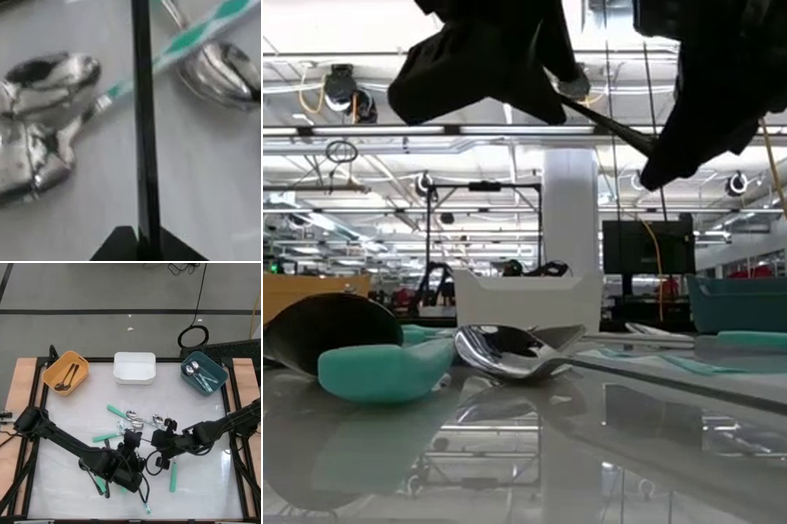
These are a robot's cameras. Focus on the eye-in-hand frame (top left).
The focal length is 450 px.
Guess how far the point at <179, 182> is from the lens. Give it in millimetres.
218 mm
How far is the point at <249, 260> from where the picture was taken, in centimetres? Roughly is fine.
20 cm
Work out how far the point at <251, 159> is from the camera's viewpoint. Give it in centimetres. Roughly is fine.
22 cm
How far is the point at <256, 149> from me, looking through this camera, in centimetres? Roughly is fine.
23 cm
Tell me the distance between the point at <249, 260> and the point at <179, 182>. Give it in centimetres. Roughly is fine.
5 cm
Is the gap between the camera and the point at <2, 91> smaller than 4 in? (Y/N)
N
